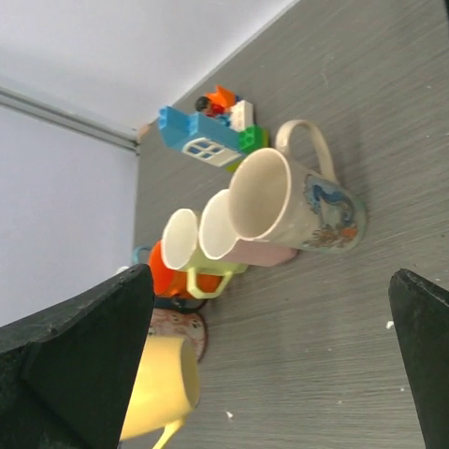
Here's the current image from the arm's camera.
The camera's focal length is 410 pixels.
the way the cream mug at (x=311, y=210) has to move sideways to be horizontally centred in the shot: left.
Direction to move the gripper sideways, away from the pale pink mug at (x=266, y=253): right.
